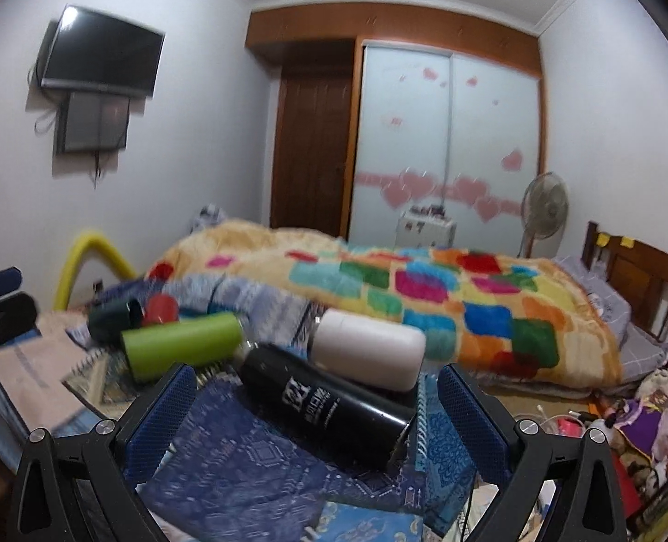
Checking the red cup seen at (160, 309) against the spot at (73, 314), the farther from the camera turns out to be the spot at (73, 314).
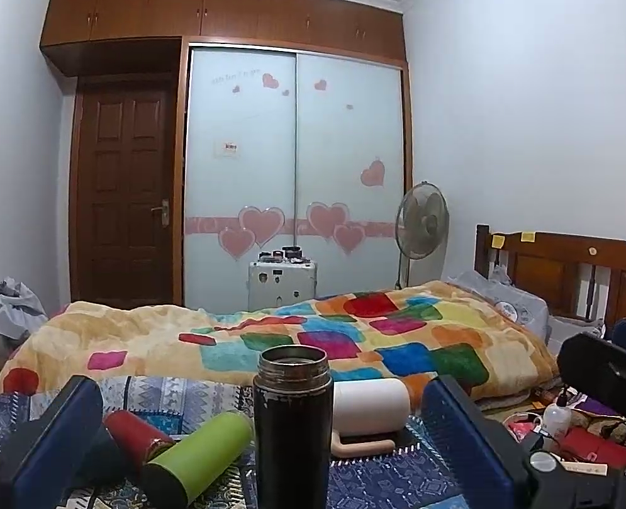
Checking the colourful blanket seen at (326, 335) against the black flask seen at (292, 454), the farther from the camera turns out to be the colourful blanket.
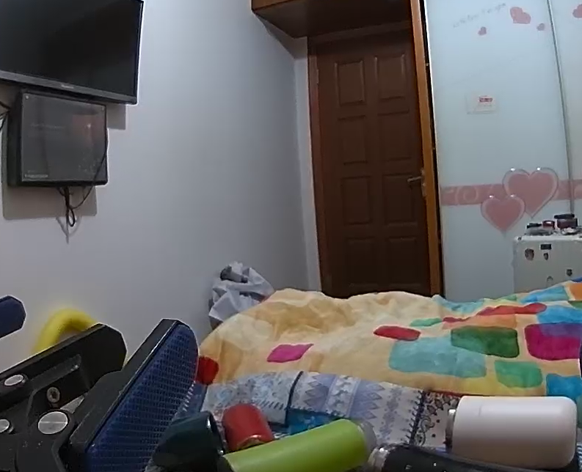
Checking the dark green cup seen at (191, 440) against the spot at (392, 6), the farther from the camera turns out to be the spot at (392, 6).
